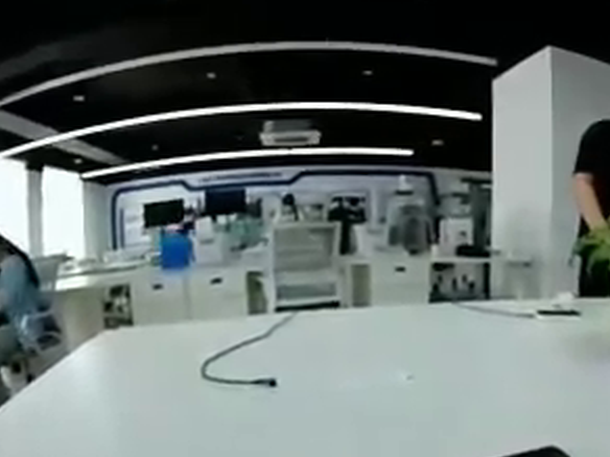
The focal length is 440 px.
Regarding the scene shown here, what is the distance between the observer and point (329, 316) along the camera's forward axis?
109.4 cm

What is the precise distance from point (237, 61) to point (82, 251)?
3625mm

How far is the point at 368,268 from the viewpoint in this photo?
2904mm

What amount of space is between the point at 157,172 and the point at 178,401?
19.106 feet

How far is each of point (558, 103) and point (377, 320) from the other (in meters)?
2.767

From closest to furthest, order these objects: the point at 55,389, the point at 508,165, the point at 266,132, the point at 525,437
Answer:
the point at 525,437 < the point at 55,389 < the point at 508,165 < the point at 266,132

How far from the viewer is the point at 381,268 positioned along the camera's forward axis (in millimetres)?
2885

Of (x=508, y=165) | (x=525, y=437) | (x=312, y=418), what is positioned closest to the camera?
(x=525, y=437)

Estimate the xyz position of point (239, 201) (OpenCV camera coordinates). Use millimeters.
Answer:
(-836, -362, 5576)

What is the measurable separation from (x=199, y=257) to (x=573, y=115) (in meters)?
3.056

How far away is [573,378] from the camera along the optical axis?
52.9 cm

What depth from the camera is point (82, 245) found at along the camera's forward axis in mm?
5997

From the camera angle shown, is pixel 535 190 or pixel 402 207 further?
pixel 402 207

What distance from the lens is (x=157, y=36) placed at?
3207mm

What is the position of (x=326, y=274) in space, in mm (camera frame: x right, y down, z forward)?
(137, 285, 2733)

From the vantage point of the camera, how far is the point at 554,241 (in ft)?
9.369

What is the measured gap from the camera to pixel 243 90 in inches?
189.05

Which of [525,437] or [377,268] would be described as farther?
[377,268]

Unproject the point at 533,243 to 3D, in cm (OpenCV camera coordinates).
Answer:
(172.9, 5.8, 307.5)

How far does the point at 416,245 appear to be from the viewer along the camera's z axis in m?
3.554

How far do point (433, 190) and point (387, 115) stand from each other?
1.164m

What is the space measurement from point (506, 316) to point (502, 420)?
2.002ft

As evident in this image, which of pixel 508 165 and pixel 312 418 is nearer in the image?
pixel 312 418
